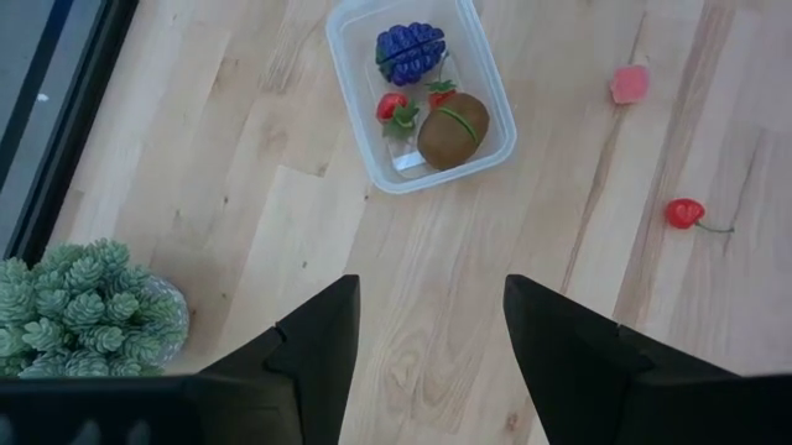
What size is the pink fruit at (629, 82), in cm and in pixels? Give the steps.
Actual size ≈ 3.1 cm
Opposite edges: (629, 66), (629, 103)
Size in pixels = 103 − 66 = 37 px
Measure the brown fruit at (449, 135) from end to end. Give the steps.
Actual size ≈ 6.5 cm
Opposite edges: (426, 159), (482, 103)
Size in pixels = √((482 − 426)² + (159 − 103)²) = 79 px
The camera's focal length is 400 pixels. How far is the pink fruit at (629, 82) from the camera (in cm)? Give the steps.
Depth = focal length × actual size / size in pixels = 400 × 3.1 / 37 = 33.5 cm
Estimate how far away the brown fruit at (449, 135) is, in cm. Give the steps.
Depth = focal length × actual size / size in pixels = 400 × 6.5 / 79 = 32.9 cm
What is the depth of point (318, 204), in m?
0.377
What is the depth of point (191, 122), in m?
0.398
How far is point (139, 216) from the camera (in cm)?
39.5
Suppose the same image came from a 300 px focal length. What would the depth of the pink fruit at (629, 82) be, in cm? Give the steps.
Depth = focal length × actual size / size in pixels = 300 × 3.1 / 37 = 25.1 cm
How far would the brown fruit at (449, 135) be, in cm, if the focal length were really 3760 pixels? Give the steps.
Depth = focal length × actual size / size in pixels = 3760 × 6.5 / 79 = 309.4 cm
